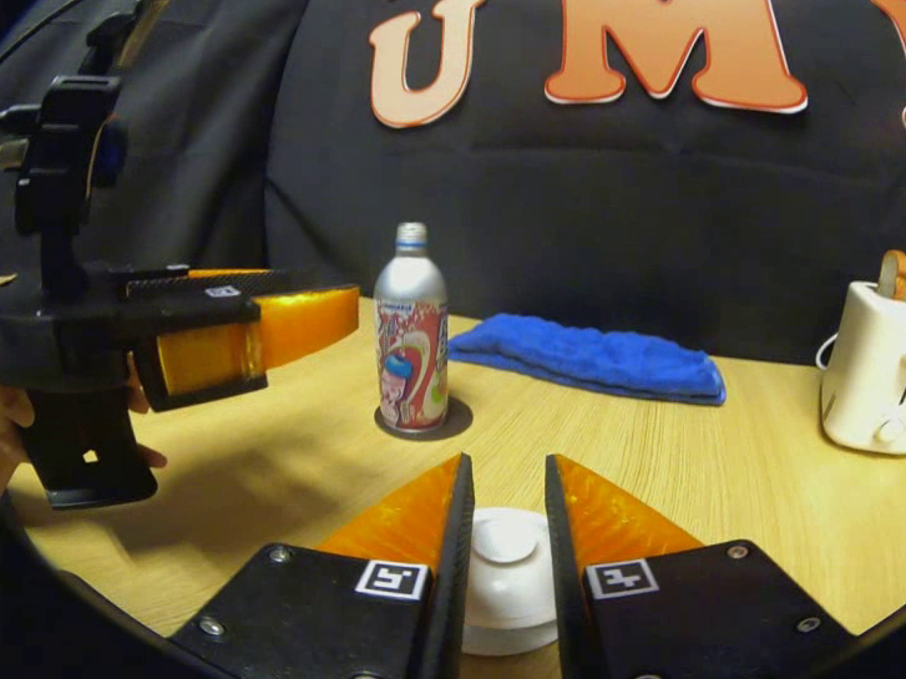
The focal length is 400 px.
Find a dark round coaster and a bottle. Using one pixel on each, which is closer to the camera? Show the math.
Dark round coaster: pixel (459, 415), depth ≈ 38.1 cm
Bottle: pixel (409, 290), depth ≈ 30.8 cm
Compare the depths: 30.8 < 38.1
Closer: bottle
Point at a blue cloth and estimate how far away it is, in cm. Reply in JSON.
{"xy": [631, 365], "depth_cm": 46.3}
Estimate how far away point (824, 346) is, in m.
0.434
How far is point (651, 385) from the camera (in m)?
0.416
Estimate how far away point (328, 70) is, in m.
0.805
